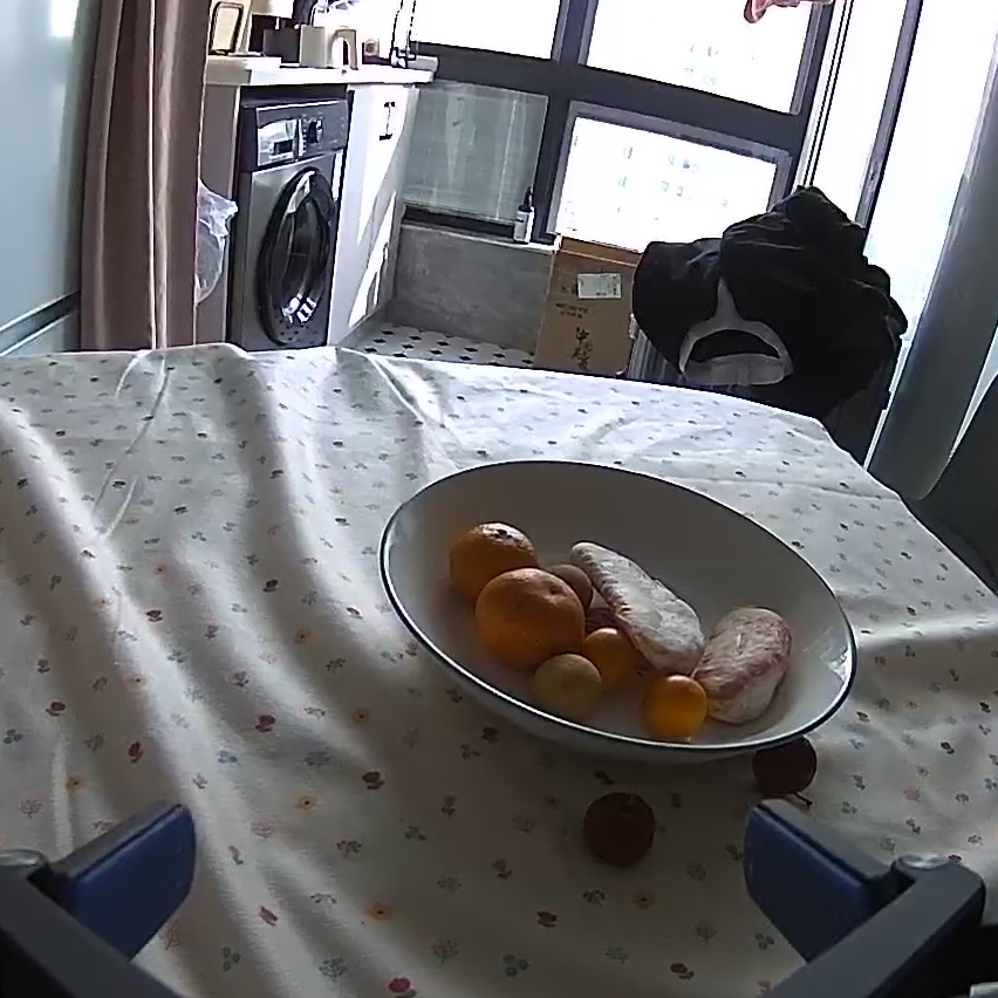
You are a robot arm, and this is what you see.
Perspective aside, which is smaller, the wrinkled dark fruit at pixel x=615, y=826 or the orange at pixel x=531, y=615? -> The wrinkled dark fruit.
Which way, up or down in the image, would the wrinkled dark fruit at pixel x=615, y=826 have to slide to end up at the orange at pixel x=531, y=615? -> Up.
